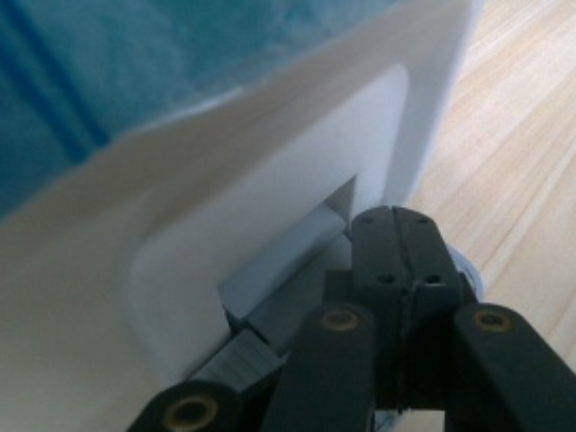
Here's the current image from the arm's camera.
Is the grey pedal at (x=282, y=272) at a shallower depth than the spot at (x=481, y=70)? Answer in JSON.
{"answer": true}
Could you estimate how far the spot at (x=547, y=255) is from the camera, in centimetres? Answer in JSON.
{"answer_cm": 13.2}
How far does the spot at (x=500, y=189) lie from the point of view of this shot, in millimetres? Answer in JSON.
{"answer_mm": 148}
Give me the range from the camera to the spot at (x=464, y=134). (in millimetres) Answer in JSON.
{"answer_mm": 165}
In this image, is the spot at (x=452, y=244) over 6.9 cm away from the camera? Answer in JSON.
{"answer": true}
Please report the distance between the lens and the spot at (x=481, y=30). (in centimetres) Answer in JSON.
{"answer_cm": 20.6}
